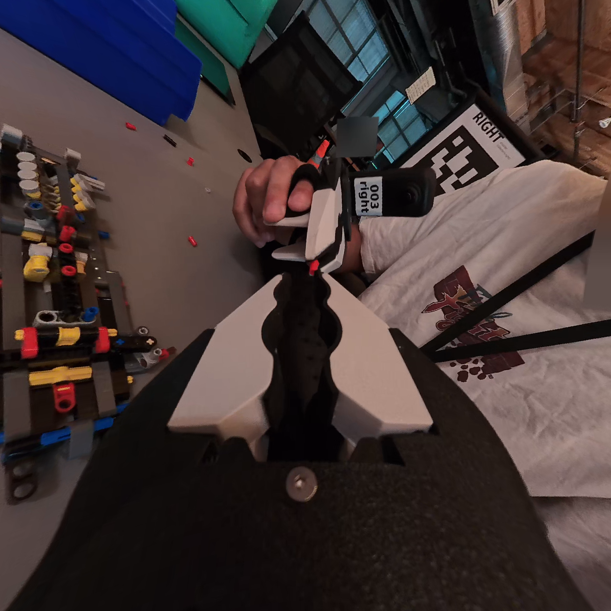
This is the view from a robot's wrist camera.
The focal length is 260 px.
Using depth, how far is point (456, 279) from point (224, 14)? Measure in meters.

1.209

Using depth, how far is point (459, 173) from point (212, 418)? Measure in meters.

0.807

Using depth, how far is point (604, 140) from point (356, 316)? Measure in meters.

5.502

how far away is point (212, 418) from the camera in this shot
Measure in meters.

0.065

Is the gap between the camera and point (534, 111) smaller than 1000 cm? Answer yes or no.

yes

